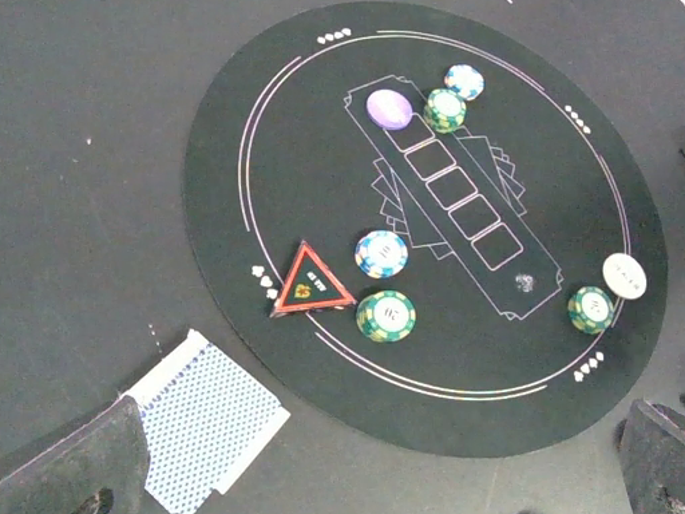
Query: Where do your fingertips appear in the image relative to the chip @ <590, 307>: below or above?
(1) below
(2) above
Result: 1
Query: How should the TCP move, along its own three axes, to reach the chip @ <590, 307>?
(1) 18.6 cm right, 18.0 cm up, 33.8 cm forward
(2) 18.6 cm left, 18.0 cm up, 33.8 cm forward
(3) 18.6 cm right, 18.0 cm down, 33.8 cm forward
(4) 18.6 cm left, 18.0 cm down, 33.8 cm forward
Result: 3
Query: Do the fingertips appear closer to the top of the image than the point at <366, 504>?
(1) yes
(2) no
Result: 1
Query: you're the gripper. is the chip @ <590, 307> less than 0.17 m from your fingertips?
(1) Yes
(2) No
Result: 2
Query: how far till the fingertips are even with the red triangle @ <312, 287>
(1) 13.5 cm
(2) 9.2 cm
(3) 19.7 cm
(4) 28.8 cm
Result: 4
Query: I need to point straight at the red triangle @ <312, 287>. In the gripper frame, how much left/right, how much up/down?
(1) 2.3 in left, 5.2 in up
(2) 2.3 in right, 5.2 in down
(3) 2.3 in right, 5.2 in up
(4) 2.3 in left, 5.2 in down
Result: 4
